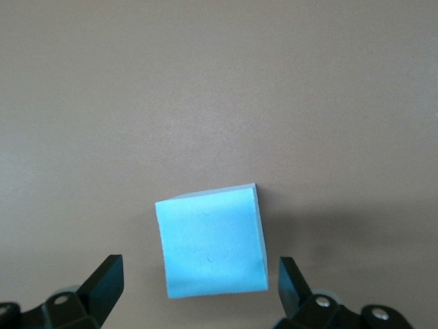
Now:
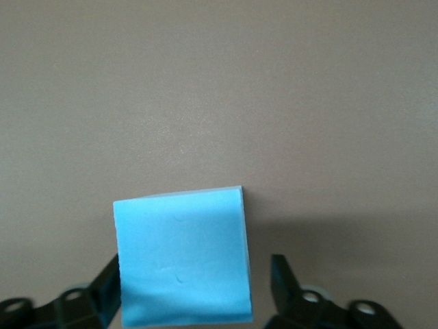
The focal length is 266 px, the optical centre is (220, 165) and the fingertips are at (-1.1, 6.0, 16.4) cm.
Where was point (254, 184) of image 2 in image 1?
[265, 181]
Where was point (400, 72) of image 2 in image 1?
[389, 76]
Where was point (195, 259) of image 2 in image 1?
[220, 244]
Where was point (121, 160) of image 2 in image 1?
[153, 167]
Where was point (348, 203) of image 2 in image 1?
[348, 193]
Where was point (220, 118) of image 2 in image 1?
[233, 127]
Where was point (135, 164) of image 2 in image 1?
[165, 169]
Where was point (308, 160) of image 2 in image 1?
[311, 158]
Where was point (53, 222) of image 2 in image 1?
[101, 221]
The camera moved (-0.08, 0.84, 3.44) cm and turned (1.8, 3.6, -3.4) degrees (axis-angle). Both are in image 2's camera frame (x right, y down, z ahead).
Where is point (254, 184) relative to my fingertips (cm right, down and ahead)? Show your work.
Same point in image 1: (265, 181)
Lens distortion: small
Corrected for the turn = (265, 181) rotated by (-1.8, -3.6, 3.4) degrees = (247, 191)
Shift in x = 247 - 254 = -7 px, too small to triangulate
Depth ≈ 18.0 cm
Right of the camera = (x - centre x) · depth / focal length = (254 - 220) · 18.0 / 266 = 2.3 cm
Down from the camera = (y - centre y) · depth / focal length = (184 - 165) · 18.0 / 266 = 1.3 cm
From the fingertips = (right, down, depth) - fingertips = (2.3, 1.3, 18.0) - (-1.1, 6.0, 16.4) = (3.4, -4.7, 1.6) cm
Is that point where the fingertips would close? no
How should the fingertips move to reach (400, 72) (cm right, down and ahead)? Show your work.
Same point in image 1: (389, 76)
Lens distortion: small
Corrected for the turn = (389, 76) rotated by (-1.8, -3.6, 3.4) degrees = (369, 97)
Shift in x = 369 - 400 = -31 px
Pixels from centre = 369 - 220 = 149 px
Depth = (focal length · move right - pixels from centre · move ahead) / shift = (266 · (-0.08) - 149 · 3.44) / (-31) = (-21.28 - 512.56) / (-31) = -533.84 / (-31) = 17.2 cm
Right of the camera ≈ 11.8 cm
Down from the camera ≈ -6.1 cm
From the fingertips = (right, down, depth) - fingertips = (11.8, -6.1, 17.2) - (-1.1, 6.0, 16.4) = (12.9, -12.1, 0.8) cm
Is that point where the fingertips would close? no
